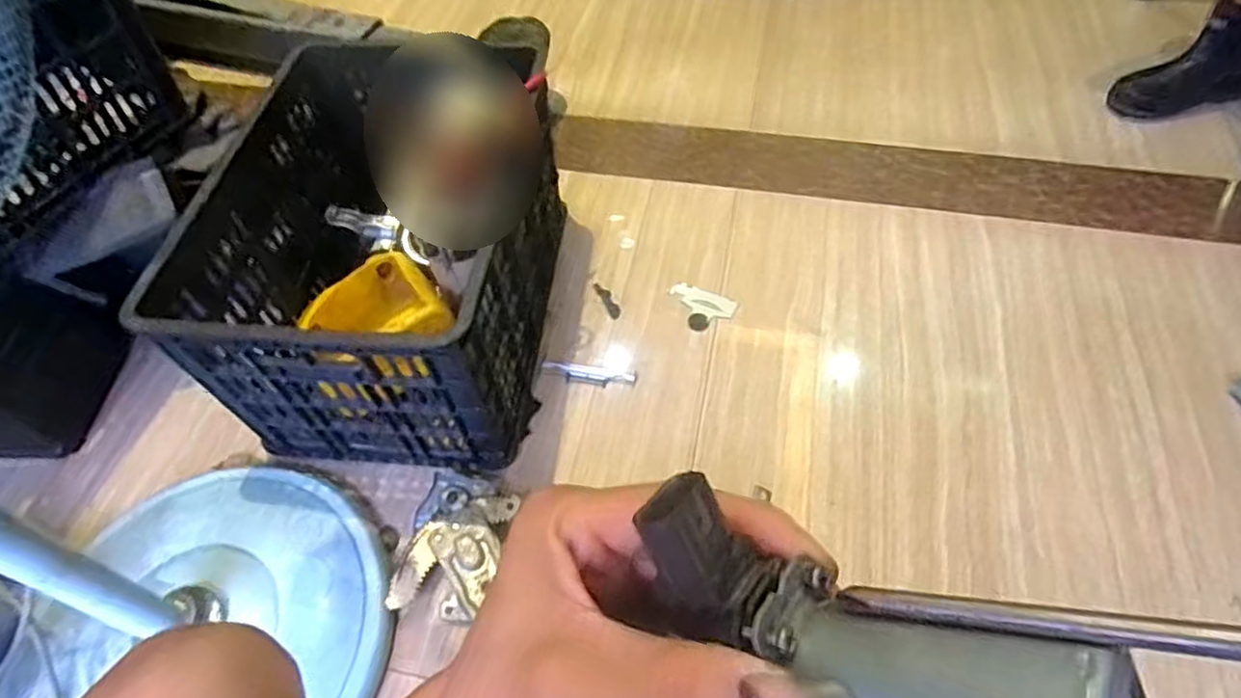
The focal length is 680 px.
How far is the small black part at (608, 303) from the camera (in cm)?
98.3
